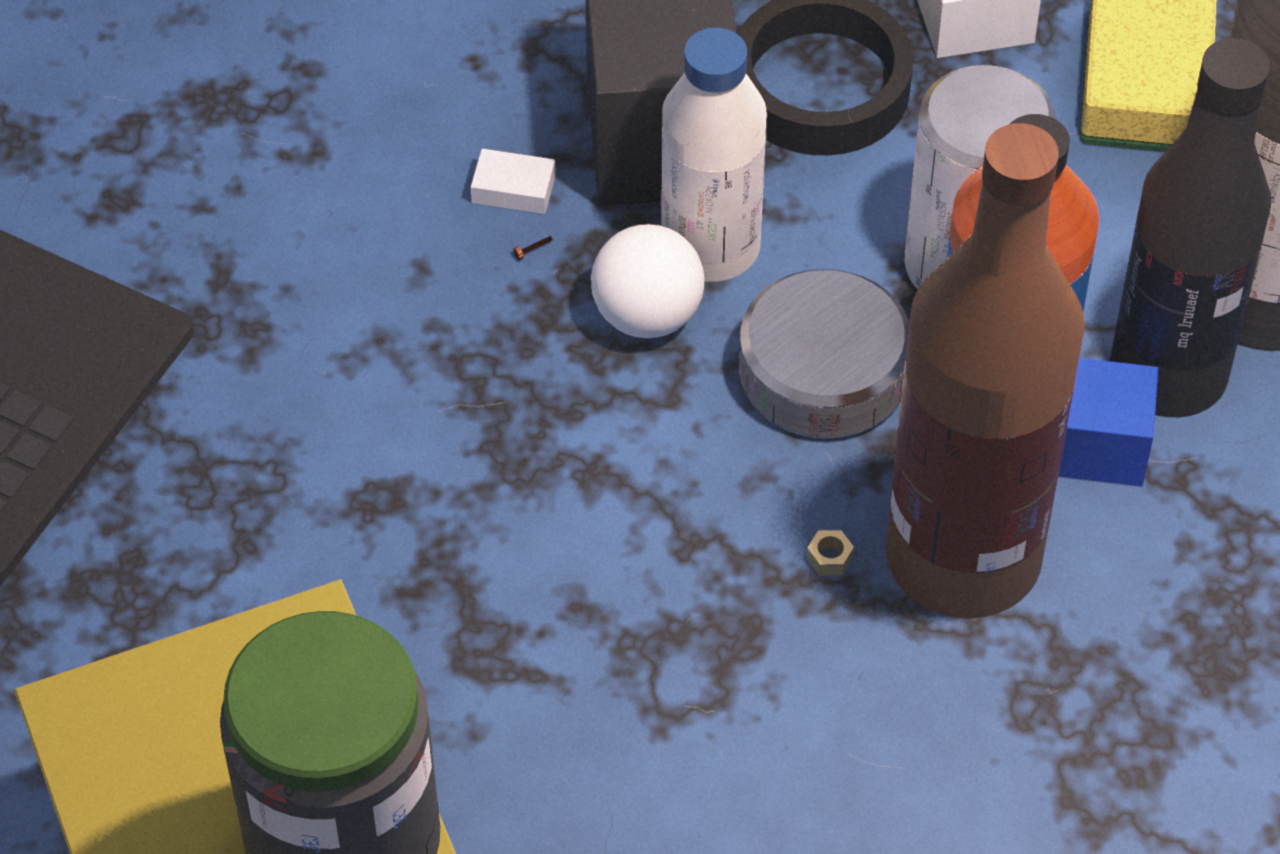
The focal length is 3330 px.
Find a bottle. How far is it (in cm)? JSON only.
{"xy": [1199, 238], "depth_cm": 153.8}
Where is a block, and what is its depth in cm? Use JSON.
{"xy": [513, 181], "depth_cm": 172.2}
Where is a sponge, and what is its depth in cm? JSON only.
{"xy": [1143, 70], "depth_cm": 173.9}
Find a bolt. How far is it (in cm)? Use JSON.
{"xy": [535, 245], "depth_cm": 171.0}
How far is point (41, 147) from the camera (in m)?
1.754
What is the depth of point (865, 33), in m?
1.785
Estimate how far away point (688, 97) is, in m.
1.609
